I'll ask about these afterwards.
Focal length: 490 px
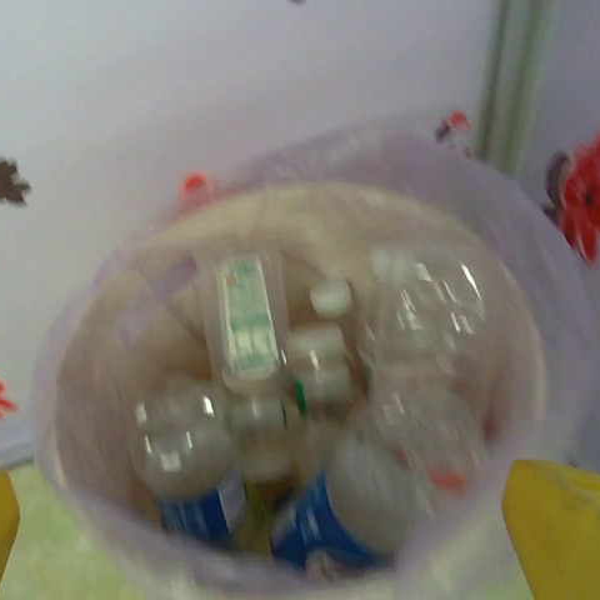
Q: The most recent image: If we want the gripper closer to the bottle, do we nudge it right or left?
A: left
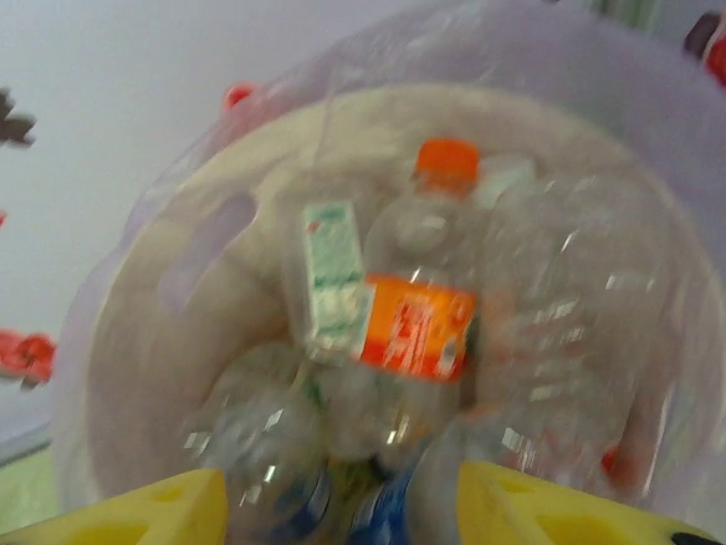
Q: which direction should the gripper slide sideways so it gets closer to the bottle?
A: right
